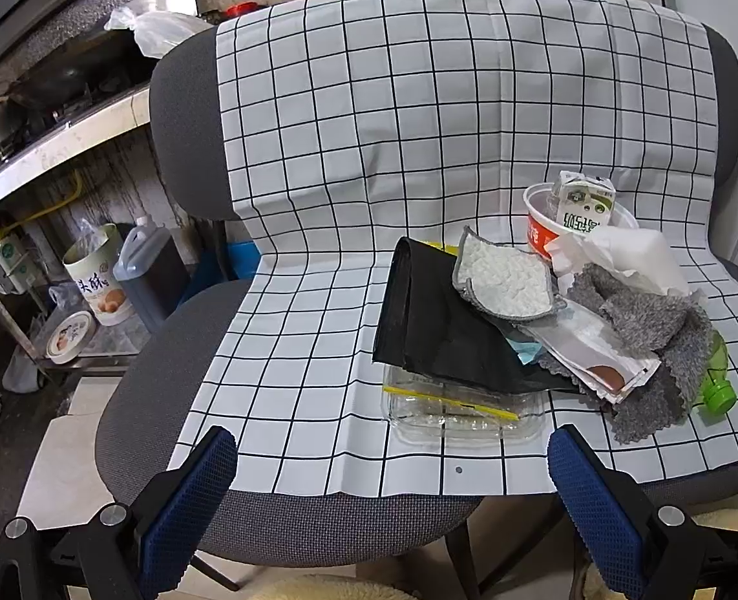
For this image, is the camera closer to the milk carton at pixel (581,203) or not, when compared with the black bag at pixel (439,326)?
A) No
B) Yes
A)
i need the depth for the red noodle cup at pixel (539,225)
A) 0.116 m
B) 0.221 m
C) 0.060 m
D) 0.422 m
D)
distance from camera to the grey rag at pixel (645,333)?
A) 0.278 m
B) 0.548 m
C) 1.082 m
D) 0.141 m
A)
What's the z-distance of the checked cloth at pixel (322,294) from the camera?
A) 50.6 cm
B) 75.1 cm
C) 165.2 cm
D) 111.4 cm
A)
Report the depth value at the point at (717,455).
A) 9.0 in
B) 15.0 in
A)
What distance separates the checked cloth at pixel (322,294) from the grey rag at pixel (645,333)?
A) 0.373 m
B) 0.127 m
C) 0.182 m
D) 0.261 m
A)
